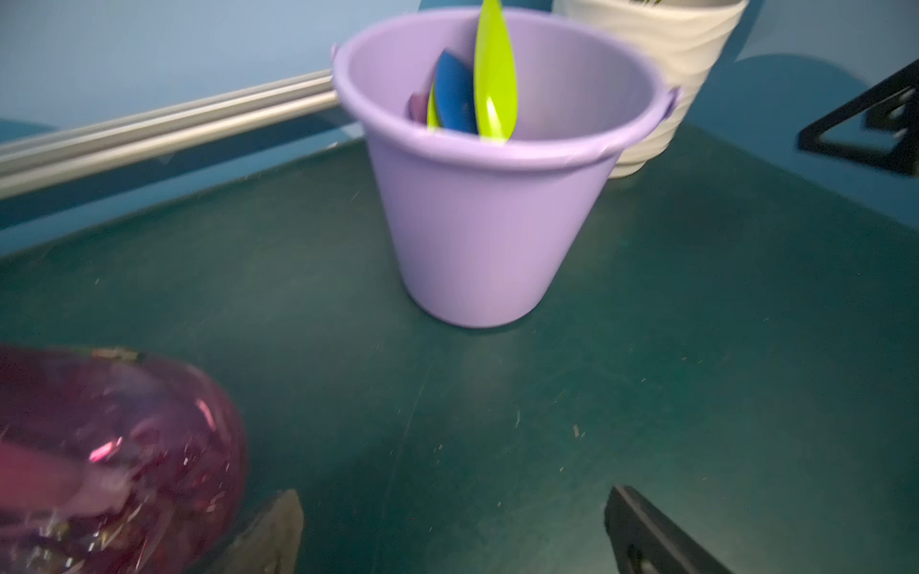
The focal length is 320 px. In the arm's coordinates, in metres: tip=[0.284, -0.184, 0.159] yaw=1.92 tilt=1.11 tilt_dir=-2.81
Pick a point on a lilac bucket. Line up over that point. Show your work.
Lilac bucket: pixel (486, 208)
Going straight down, the gripper lands at: (446, 528)
Error right in the image: about 0.018 m
Error up in the image: about 0.132 m
Image right, in the arm's axes = (cos(yaw), sin(yaw)) = (cos(1.92), sin(1.92)) = (-0.342, 0.940)
Image up, in the arm's axes = (-sin(yaw), cos(yaw)) = (-0.940, -0.342)
Move = error right * image right + error up * image up = 0.018 * (-0.342, 0.940) + 0.132 * (-0.940, -0.342) = (-0.130, -0.028) m
Target = tip + move = (0.284, -0.184) + (-0.130, -0.028) = (0.154, -0.212) m
Distance to move = sqrt((-0.130)^2 + (-0.028)^2) = 0.133 m
Lined up before the move (within 0.02 m)? 0.133 >= 0.02, so no
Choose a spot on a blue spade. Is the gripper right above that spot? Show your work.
Blue spade: pixel (454, 96)
Going straight down, the gripper lands at: (446, 528)
Error right in the image: about 0.001 m
Error up in the image: about 0.263 m
Image right, in the arm's axes = (cos(yaw), sin(yaw)) = (cos(1.92), sin(1.92)) = (-0.342, 0.940)
Image up, in the arm's axes = (-sin(yaw), cos(yaw)) = (-0.940, -0.342)
Move = error right * image right + error up * image up = 0.001 * (-0.342, 0.940) + 0.263 * (-0.940, -0.342) = (-0.248, -0.089) m
Target = tip + move = (0.284, -0.184) + (-0.248, -0.089) = (0.036, -0.273) m
Distance to move = sqrt((-0.248)^2 + (-0.089)^2) = 0.263 m
Lined up (within 0.02 m)? 0.263 >= 0.02, so no
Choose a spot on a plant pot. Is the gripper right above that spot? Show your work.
Plant pot: pixel (681, 30)
Going straight down, the gripper lands at: (446, 528)
Error right in the image: about 0.216 m
Error up in the image: about 0.361 m
Image right, in the arm's axes = (cos(yaw), sin(yaw)) = (cos(1.92), sin(1.92)) = (-0.342, 0.940)
Image up, in the arm's axes = (-sin(yaw), cos(yaw)) = (-0.940, -0.342)
Move = error right * image right + error up * image up = 0.216 * (-0.342, 0.940) + 0.361 * (-0.940, -0.342) = (-0.413, 0.080) m
Target = tip + move = (0.284, -0.184) + (-0.413, 0.080) = (-0.129, -0.104) m
Distance to move = sqrt((-0.413)^2 + 0.080^2) = 0.421 m
Lined up (within 0.02 m)? 0.421 >= 0.02, so no
